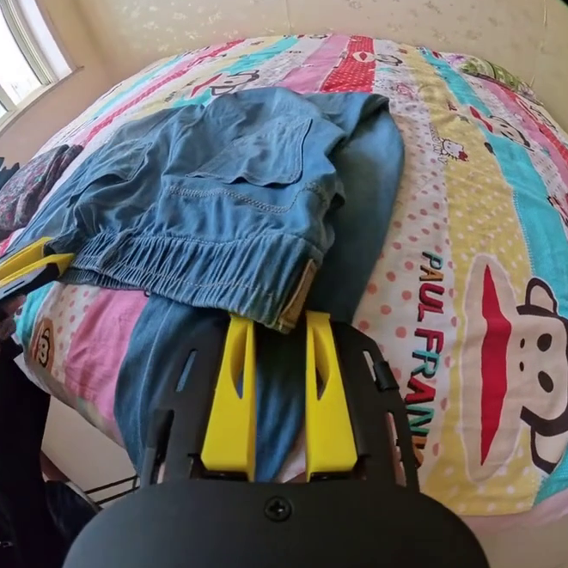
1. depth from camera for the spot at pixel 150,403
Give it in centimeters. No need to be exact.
approx. 13 centimeters
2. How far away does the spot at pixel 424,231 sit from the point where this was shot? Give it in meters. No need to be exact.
approx. 0.20 meters
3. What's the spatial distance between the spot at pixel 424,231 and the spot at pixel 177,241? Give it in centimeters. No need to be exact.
approx. 22 centimeters
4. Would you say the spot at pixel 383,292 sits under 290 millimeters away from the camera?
yes
